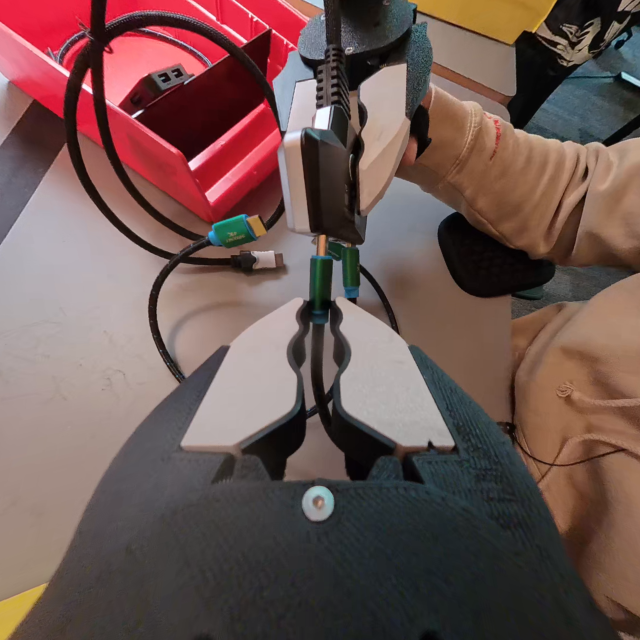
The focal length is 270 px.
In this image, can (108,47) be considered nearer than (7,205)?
No

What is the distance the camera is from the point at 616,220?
11.17 inches

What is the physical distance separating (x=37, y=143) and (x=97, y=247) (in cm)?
13.4

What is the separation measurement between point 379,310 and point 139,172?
0.996 ft

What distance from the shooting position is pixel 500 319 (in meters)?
0.356

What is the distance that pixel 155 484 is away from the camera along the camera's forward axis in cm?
5.6

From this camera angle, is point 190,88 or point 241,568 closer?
point 241,568

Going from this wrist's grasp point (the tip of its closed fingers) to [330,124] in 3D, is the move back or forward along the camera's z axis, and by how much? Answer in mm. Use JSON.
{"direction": "back", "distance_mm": 18}

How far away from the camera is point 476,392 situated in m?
0.320

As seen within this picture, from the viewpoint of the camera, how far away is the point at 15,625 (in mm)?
181

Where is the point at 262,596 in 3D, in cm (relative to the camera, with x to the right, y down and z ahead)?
(-0.9, 4.1, 4.0)

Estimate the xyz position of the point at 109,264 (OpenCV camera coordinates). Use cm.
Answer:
(-20.8, -5.4, 26.5)

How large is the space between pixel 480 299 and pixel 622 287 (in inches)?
5.00

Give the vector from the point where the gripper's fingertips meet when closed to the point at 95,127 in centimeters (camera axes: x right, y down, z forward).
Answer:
(-21.0, -17.1, 10.7)

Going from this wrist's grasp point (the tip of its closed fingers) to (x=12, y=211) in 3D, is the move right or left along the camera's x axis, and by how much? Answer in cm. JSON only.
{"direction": "left", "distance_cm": 29.4}

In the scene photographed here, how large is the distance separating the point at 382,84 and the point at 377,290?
0.193m

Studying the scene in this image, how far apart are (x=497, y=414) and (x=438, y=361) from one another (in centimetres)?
9.4

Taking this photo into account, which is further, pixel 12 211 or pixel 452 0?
pixel 452 0

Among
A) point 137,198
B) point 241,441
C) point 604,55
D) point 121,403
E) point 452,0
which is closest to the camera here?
point 241,441

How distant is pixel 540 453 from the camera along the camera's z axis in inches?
11.22

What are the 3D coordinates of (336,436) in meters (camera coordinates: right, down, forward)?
(0.005, 0.033, 0.075)

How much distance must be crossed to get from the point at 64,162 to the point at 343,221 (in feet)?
1.094

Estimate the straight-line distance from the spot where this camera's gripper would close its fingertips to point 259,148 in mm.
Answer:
224

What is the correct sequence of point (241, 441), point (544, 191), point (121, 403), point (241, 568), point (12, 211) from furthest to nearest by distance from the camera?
point (544, 191), point (12, 211), point (121, 403), point (241, 441), point (241, 568)

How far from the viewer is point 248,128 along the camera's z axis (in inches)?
13.42

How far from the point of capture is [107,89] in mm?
311

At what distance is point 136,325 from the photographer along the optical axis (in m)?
0.257
